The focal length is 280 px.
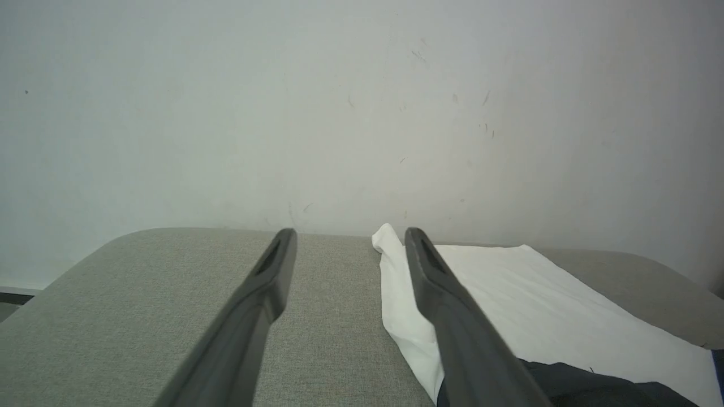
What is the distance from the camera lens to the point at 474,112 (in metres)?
0.55

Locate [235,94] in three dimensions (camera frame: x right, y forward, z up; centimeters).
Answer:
(-23.0, 51.5, 18.7)

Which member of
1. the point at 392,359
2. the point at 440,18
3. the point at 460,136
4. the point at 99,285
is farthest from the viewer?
the point at 460,136

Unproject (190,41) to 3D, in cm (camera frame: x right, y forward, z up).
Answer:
(-29.4, 47.4, 26.8)

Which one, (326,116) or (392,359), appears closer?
(392,359)

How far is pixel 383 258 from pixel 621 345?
0.975 feet

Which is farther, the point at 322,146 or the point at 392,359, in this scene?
the point at 322,146

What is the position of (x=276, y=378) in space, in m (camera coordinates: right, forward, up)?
(-0.074, 0.246, -0.164)

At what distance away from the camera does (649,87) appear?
0.55 m

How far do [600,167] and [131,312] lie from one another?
88.5 cm

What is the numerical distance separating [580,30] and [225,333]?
0.70m

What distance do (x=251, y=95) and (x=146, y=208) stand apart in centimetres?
35.3

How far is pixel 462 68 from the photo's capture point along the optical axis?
0.51 metres

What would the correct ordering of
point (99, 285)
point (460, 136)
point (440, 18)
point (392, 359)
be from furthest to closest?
point (460, 136) → point (440, 18) → point (99, 285) → point (392, 359)

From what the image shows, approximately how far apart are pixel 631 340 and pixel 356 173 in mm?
483

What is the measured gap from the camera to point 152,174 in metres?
0.57

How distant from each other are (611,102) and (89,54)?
100.8 centimetres

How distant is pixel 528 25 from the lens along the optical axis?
48.8cm

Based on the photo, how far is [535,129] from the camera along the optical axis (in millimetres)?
571

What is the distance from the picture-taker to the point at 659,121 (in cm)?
58.1

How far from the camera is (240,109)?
0.53 m

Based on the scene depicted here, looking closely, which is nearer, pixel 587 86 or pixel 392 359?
pixel 392 359

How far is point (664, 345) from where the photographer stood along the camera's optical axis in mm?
303
